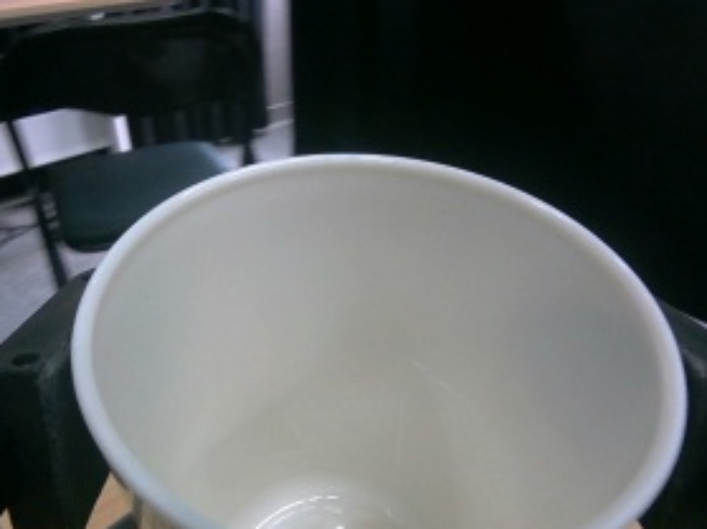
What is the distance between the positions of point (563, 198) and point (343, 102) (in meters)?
0.556

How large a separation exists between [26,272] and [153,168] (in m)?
0.745

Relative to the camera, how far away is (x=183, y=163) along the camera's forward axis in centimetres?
115.2

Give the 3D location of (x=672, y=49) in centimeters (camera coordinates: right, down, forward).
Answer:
(52.8, -35.9, 98.4)

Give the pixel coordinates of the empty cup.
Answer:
(366, 342)

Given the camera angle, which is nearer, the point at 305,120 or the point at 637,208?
the point at 637,208

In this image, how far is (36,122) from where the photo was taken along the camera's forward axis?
154.6 cm

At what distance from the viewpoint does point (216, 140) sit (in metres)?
2.271

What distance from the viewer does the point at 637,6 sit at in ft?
3.251

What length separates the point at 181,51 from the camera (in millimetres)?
847

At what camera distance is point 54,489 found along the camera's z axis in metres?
0.067

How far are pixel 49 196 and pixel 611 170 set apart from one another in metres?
1.096

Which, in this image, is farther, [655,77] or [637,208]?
[637,208]

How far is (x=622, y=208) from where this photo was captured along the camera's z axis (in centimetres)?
113.9

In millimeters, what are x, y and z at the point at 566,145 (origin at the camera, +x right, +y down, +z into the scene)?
(423, -239, 1162)

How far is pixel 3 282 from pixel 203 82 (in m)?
1.065

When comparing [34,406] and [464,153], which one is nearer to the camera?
[34,406]

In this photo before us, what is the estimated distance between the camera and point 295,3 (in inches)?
50.01
